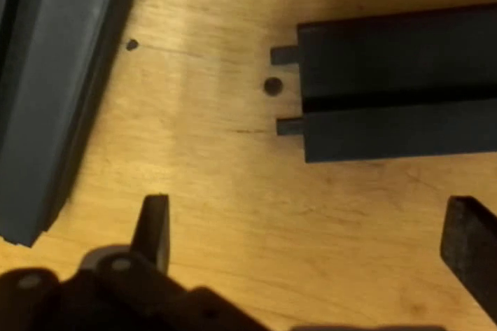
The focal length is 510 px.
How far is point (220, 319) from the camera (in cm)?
8.9
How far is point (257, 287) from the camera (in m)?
0.29
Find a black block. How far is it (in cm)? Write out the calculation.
Pixel: (474, 56)
Edge pixels: (463, 7), (472, 153)
Size in pixels = sqrt((472 - 463)^2 + (153 - 7)^2) = 146 px
True size ≈ 6.4 cm
Distance = focal length * true size / size in pixels = 510 * 6.4 / 146 = 22.4 cm
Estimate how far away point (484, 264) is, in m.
0.14
